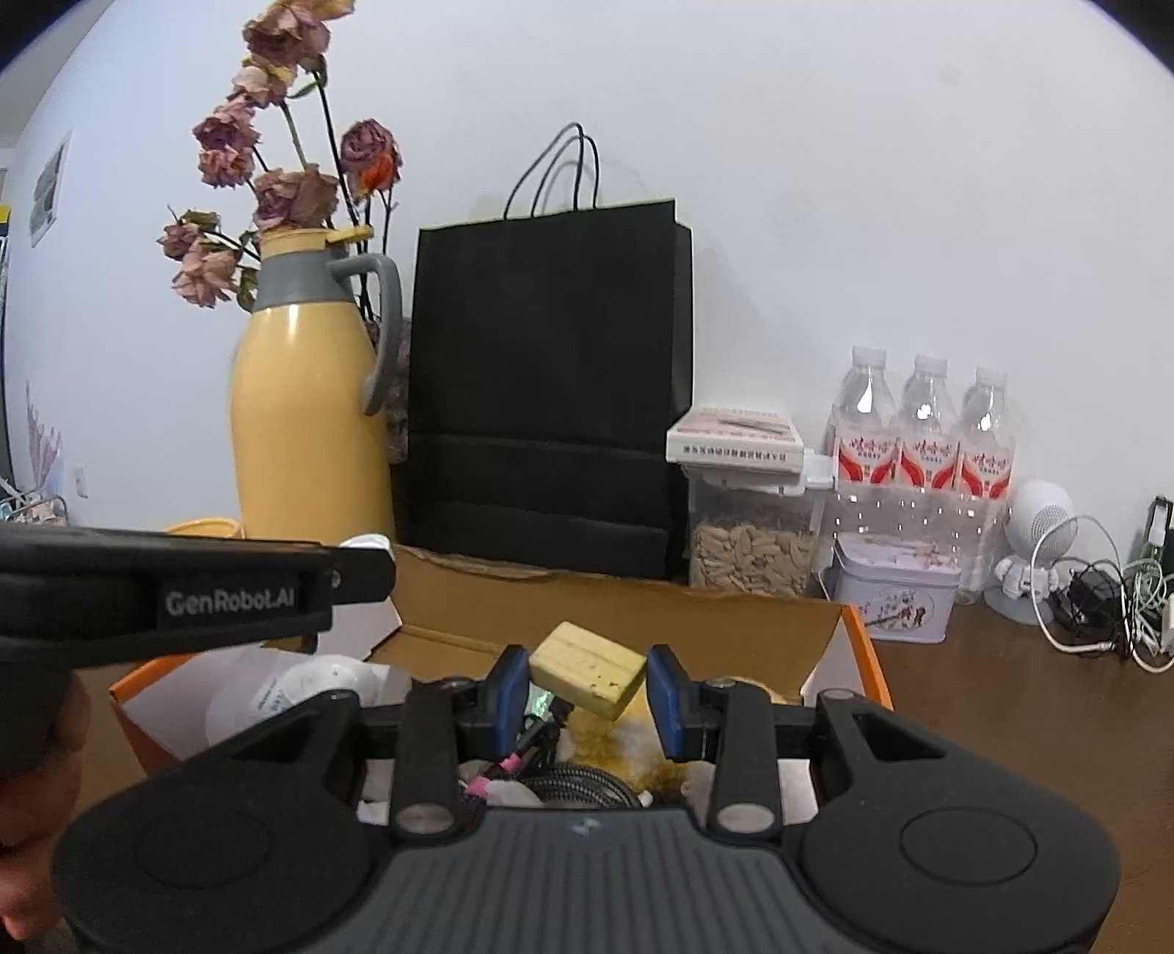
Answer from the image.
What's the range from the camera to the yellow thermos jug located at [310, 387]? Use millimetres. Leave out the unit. 361
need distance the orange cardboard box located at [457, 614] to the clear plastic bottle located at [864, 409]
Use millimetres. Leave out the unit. 384
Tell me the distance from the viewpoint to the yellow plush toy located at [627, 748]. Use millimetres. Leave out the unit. 211
